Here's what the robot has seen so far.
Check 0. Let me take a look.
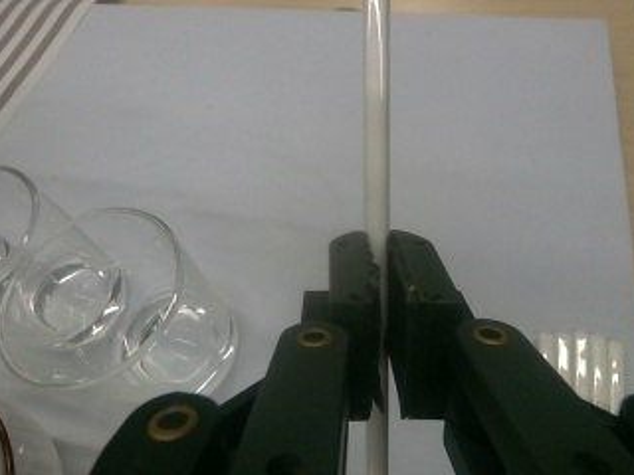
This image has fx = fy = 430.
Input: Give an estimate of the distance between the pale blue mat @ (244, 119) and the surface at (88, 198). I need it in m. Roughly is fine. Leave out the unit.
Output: 0.12
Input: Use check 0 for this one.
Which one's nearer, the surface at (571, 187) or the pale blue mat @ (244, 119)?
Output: surface at (571, 187)
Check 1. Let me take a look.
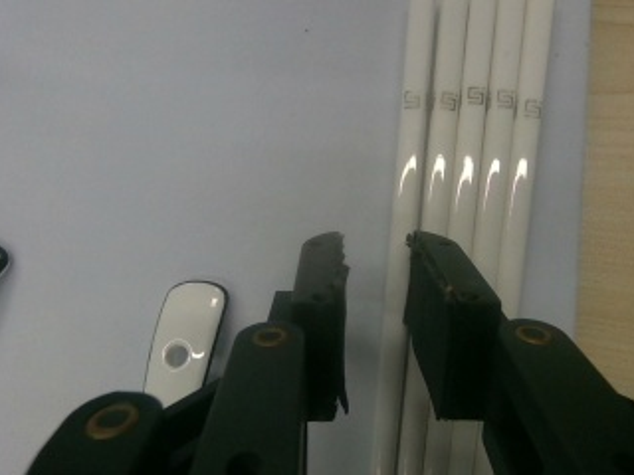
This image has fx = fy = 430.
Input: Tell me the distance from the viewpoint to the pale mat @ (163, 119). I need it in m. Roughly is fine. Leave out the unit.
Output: 0.14
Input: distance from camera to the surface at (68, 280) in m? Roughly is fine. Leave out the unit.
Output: 0.13
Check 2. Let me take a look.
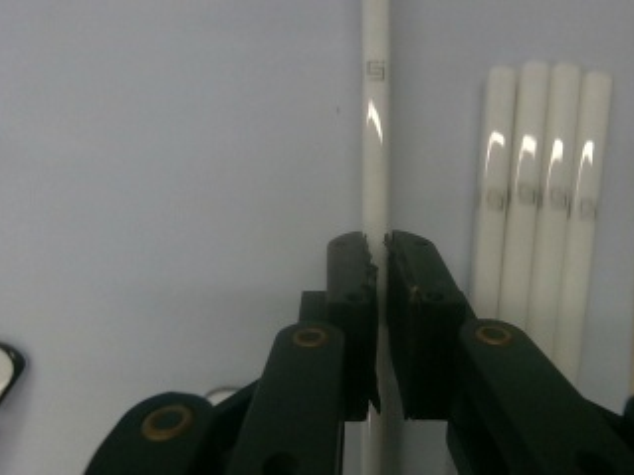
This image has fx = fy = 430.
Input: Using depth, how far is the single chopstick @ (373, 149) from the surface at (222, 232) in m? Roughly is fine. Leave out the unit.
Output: 0.05
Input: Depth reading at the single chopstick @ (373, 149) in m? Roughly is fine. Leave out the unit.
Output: 0.12
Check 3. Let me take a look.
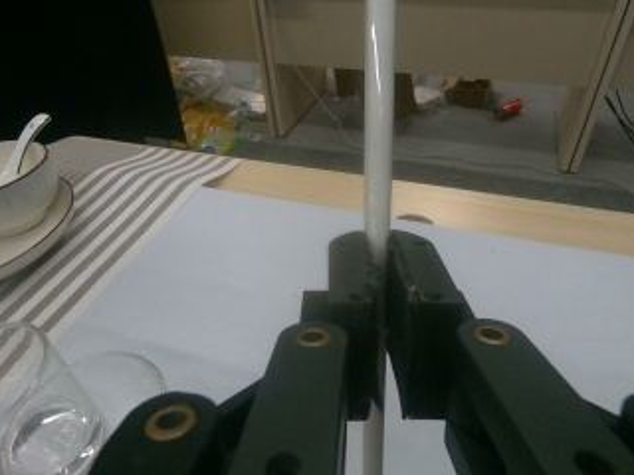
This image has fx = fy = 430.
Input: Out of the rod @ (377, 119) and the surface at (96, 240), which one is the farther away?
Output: surface at (96, 240)
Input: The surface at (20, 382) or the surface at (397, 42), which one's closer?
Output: surface at (20, 382)
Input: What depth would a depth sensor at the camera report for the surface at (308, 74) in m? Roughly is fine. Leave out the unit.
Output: 2.05
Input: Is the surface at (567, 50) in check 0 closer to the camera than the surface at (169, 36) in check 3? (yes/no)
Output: Yes
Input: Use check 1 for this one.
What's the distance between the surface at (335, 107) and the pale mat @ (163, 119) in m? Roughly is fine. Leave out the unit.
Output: 0.05
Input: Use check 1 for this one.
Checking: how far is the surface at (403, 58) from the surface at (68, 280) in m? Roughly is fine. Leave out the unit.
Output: 0.12
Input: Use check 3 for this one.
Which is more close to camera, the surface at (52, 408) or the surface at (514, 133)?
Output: surface at (52, 408)
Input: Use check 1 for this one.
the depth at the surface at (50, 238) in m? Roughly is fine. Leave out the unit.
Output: 0.13
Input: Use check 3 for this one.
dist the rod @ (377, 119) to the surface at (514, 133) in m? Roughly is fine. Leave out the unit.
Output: 2.03
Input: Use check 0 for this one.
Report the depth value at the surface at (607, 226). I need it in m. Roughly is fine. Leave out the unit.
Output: 0.24
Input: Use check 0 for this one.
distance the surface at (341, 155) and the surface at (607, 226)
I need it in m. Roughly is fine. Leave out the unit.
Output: 0.16
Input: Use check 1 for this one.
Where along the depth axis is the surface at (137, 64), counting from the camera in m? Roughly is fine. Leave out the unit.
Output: 0.14
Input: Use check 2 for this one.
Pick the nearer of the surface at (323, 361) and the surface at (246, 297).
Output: surface at (323, 361)
